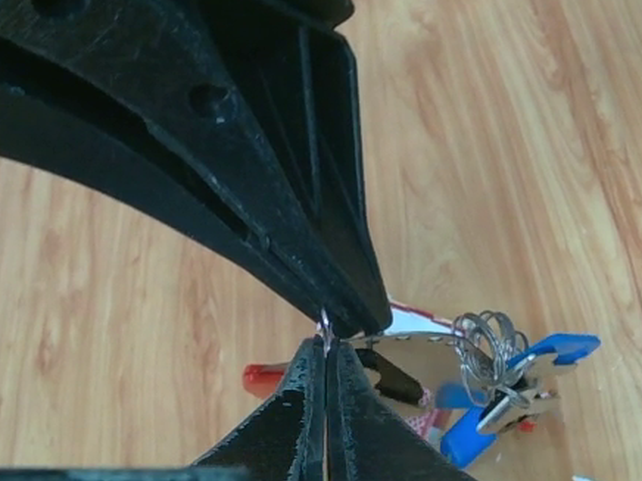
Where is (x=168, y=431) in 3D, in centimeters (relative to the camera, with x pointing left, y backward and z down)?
(11.4, -46.8, 14.3)

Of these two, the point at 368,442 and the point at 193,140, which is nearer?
the point at 368,442

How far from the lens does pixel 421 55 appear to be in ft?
1.574

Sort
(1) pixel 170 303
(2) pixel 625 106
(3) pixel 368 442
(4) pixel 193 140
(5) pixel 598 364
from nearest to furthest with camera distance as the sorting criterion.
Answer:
(3) pixel 368 442 → (4) pixel 193 140 → (5) pixel 598 364 → (2) pixel 625 106 → (1) pixel 170 303

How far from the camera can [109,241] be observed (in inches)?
23.27

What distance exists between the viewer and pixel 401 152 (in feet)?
1.493

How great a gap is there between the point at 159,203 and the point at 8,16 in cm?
5.3

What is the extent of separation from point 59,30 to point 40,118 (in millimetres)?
22

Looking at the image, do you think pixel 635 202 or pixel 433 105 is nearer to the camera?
pixel 635 202

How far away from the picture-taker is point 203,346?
482 millimetres

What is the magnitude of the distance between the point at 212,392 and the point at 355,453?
39.5 centimetres

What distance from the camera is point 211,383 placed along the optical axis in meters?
0.464

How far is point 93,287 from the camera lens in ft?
1.902

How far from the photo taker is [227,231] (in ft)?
0.483

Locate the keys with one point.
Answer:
(505,380)

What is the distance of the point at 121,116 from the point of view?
0.131m

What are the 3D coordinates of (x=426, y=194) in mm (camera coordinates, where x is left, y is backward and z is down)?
(-71, -430, -30)
